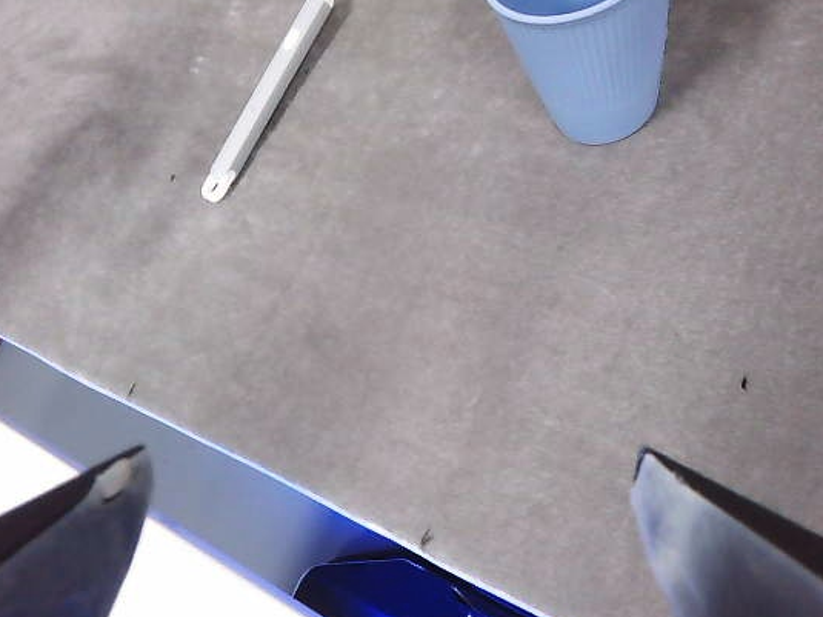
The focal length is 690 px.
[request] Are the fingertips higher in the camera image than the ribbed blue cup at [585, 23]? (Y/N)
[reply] N
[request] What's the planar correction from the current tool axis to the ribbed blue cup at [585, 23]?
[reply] right: 8 cm, then up: 9 cm
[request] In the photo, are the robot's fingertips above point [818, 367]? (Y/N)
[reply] N
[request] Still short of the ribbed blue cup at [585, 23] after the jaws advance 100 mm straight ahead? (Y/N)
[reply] Y
